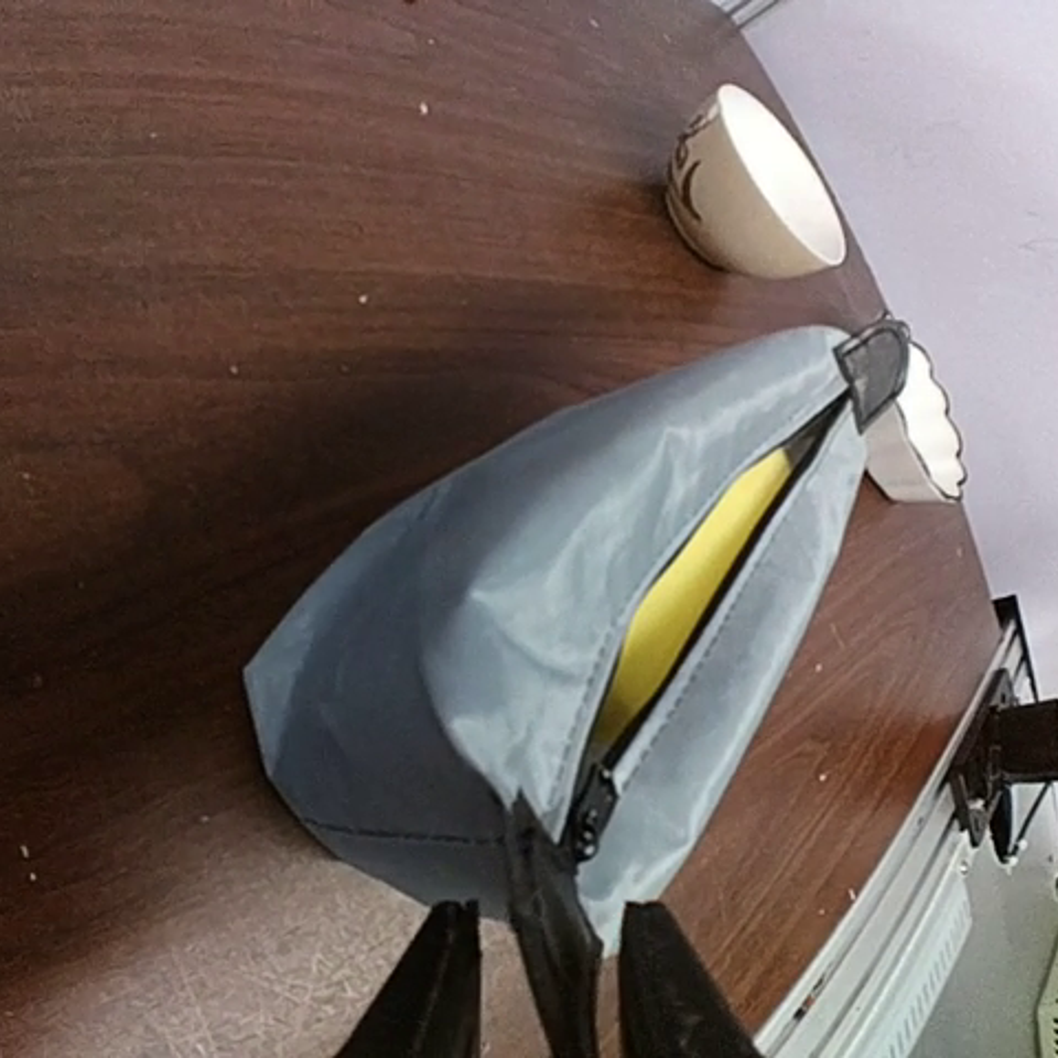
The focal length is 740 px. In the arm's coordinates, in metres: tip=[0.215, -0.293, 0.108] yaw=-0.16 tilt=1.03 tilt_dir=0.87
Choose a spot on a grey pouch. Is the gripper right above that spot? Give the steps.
Grey pouch: at (428, 688)
Going straight down, the gripper lands at: (286, 884)
Gap right in the picture ≈ -0.015 m (as if seen from straight overhead; perspective puts the point's pixel right of the landing spot)
Gap up in the picture ≈ 0.035 m
Picture right, in the arm's axes = (cos(yaw), sin(yaw)) = (cos(-0.16), sin(-0.16)) = (0.987, -0.159)
Picture up, in the arm's axes = (-sin(yaw), cos(yaw)) = (0.159, 0.987)
Move = gap right × picture right + gap up × picture up = -0.015 × (0.987, -0.159) + 0.035 × (0.159, 0.987) = (-0.009, 0.037) m
Target = tip + move = (0.215, -0.293) + (-0.009, 0.037) = (0.206, -0.256) m
Distance to move = √((-0.009)² + 0.037²) = 0.038 m
Lined up (within 0.02 m)? 0.038 ≥ 0.02, so no
